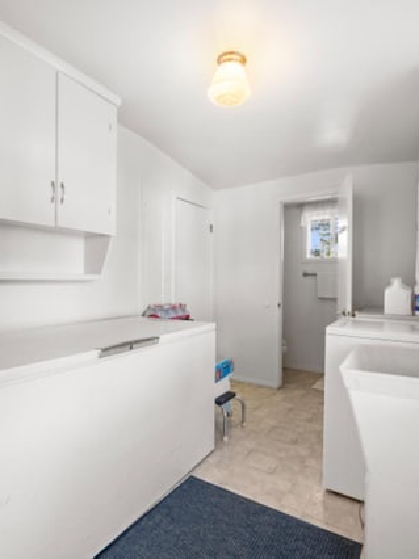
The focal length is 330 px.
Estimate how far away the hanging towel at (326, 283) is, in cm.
411.3
